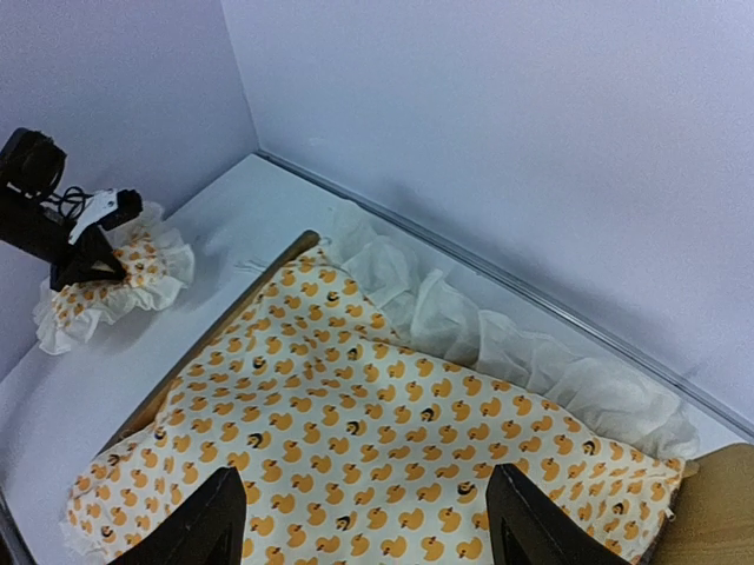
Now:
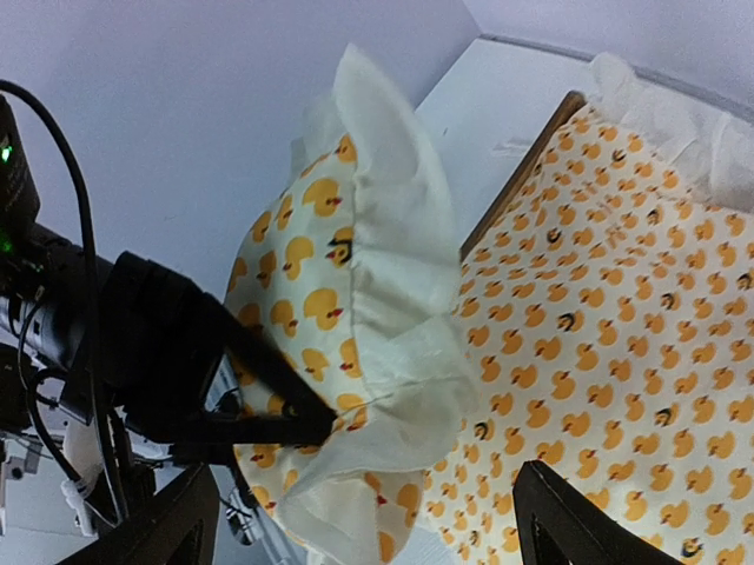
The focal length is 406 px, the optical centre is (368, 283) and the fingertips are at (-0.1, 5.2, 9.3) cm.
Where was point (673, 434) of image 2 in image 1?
[350, 537]
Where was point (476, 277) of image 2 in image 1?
[186, 390]
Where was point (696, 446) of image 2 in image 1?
[371, 547]
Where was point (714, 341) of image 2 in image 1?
[391, 463]
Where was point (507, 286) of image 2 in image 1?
[210, 403]
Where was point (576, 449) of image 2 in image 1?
[263, 545]
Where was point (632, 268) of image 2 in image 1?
[321, 399]
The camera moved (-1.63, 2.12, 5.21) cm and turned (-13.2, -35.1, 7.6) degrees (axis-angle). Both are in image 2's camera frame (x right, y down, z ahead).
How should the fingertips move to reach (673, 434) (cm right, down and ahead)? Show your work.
In image 1: (350, 537)
Lens distortion: too large to triangulate
Depth ≈ 16.7 cm
Right of the camera ≈ 16.6 cm
Down from the camera ≈ 8.3 cm
Offset = (right, down, depth) - fingertips = (16.6, 8.3, 16.7) - (-0.1, 5.2, 9.3) = (16.7, 3.1, 7.4) cm
Between the fingers? no
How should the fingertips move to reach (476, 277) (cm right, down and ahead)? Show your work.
In image 1: (186, 390)
Lens distortion: too large to triangulate
Depth ≈ 29.8 cm
Right of the camera ≈ 8.1 cm
Down from the camera ≈ -0.5 cm
Offset = (right, down, depth) - fingertips = (8.1, -0.5, 29.8) - (-0.1, 5.2, 9.3) = (8.2, -5.7, 20.5) cm
Between the fingers? no
